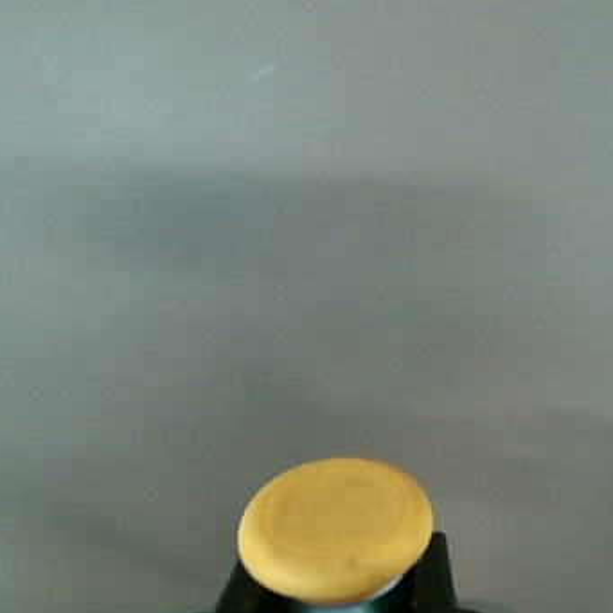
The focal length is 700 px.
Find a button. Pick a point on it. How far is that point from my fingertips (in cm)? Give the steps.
Where the fingertips would meet: pixel (346, 570), depth ~ 16.4 cm
Button: pixel (337, 527), depth ~ 14.1 cm
Forward = object depth - fingertip depth = 14.1 - 16.4 = -2.3 cm
Right of the fingertips ~ 0.0 cm
Down from the fingertips ~ -1.7 cm
Straight-line distance = sqrt(forward**2 + right**2 + down**2) = sqrt((-2.3)**2 + 0.0**2 + (-1.7)**2) = 2.9 cm
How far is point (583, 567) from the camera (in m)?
0.24
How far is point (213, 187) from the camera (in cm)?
24.6
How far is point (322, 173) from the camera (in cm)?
23.8
